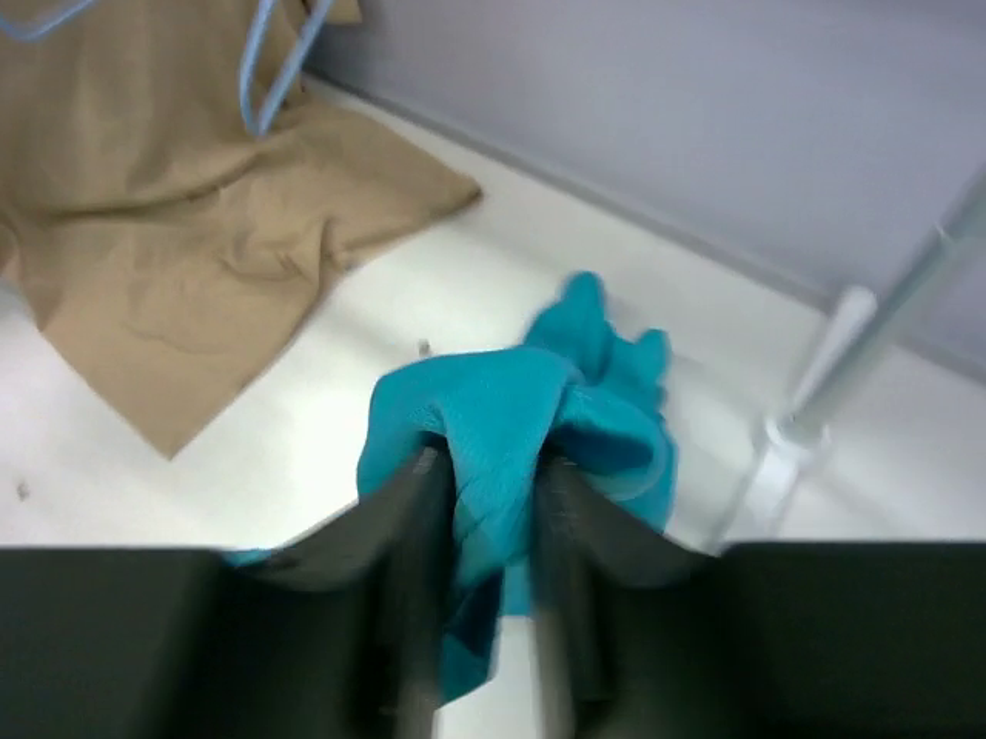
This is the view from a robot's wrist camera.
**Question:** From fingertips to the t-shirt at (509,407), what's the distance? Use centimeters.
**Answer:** 2

